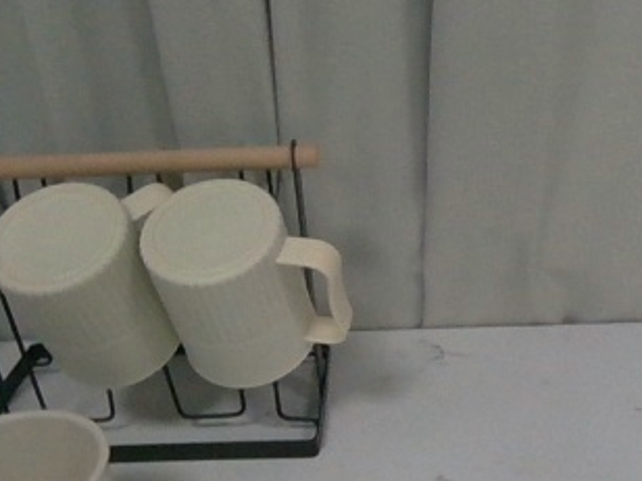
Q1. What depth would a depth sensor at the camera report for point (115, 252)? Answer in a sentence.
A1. Seen from the camera, point (115, 252) lies at a depth of 43.5 cm.

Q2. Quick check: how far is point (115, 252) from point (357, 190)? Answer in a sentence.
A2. From point (115, 252) to point (357, 190) it is 19.4 cm.

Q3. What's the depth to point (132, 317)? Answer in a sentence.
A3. From the viewpoint of this photo, point (132, 317) is 45.9 cm away.

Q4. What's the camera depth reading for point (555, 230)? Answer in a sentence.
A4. Along the camera's viewing axis, point (555, 230) is 58.2 cm out.

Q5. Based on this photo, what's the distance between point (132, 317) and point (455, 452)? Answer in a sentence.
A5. The actual distance between point (132, 317) and point (455, 452) is close to 21.0 cm.

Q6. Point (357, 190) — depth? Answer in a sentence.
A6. The distance between the lens and point (357, 190) is 57.4 cm.

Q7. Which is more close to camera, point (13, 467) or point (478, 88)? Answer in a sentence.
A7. Comparing point (13, 467) with point (478, 88), the nearer to the camera is point (13, 467).

